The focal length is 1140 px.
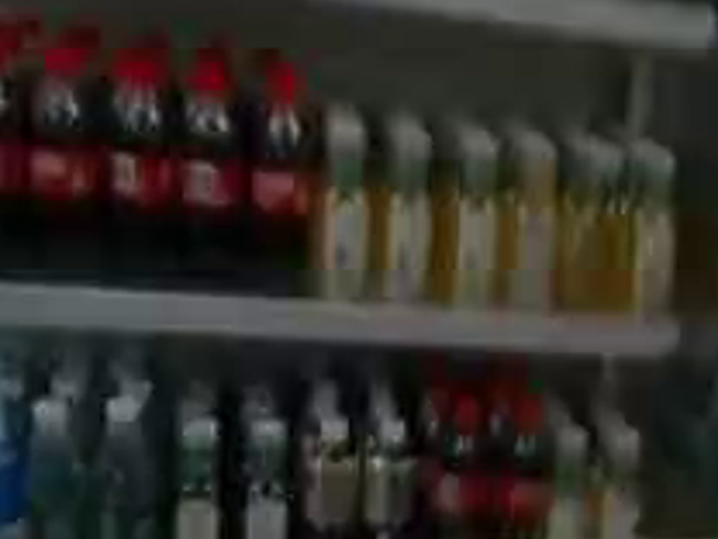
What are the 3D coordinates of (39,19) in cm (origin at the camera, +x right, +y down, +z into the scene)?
(-36.8, -29.2, 152.6)

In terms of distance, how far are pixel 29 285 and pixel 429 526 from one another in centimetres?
51.3

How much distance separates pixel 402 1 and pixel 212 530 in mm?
613

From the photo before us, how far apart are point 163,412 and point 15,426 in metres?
0.15

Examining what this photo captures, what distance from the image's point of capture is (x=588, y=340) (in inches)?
51.62

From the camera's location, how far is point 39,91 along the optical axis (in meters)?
1.25

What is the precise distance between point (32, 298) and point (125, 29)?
0.44 metres

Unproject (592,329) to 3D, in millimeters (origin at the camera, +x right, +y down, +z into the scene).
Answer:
(272, 69, 1311)

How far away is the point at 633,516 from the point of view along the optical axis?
1.38 m

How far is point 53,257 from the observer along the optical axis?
1.28 metres

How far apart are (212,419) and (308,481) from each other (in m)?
0.14

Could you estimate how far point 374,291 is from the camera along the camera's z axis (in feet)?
4.30

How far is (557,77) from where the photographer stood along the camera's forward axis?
1648 mm

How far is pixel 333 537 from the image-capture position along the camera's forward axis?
134.2cm

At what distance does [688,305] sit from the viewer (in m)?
1.32

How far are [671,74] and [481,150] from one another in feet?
1.57

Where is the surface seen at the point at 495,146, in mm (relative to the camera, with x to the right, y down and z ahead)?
(159, -138, 1323)

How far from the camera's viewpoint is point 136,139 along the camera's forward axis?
4.121 feet
